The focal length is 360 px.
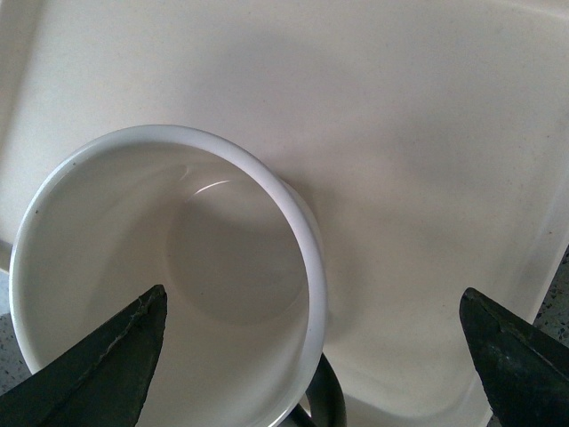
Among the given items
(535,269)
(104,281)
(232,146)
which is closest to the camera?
(232,146)

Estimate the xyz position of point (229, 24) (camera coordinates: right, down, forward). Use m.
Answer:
(-0.028, -0.099, 0.180)

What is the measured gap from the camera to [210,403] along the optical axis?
11.9cm

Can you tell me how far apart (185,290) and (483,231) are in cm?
14.7

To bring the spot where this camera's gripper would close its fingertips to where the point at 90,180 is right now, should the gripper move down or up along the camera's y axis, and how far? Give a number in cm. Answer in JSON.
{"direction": "up", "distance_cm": 3.3}

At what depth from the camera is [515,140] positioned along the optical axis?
16.2 cm

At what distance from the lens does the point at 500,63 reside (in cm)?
16.2

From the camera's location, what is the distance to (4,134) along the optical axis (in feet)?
0.649

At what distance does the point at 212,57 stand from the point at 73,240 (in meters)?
0.118

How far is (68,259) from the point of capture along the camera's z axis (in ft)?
0.360

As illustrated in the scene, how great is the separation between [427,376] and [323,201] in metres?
0.097

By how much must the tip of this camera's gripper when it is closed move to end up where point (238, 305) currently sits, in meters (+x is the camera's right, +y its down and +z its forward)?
(-0.031, 0.021, 0.077)

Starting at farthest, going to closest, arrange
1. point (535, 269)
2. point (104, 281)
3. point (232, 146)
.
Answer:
1. point (535, 269)
2. point (104, 281)
3. point (232, 146)

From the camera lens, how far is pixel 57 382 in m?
0.064

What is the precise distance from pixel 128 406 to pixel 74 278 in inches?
2.01

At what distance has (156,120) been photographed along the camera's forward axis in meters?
0.185

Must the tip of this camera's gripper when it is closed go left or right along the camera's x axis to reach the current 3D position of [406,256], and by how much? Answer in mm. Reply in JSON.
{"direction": "right", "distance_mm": 50}

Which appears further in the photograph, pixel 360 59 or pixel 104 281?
pixel 360 59

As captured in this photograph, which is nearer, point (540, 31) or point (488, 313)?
point (488, 313)

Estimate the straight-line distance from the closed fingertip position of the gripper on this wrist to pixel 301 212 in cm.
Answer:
2.8

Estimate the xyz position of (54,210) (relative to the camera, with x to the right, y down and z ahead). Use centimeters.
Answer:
(-6.5, -0.2, 9.9)

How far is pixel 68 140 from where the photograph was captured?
19.2cm

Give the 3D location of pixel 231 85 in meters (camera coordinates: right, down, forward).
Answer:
(-0.027, -0.067, 0.180)

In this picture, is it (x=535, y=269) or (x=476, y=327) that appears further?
(x=535, y=269)

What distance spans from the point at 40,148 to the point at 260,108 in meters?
0.126

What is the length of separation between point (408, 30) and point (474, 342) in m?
0.144

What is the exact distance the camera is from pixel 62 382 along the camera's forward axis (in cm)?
6.4
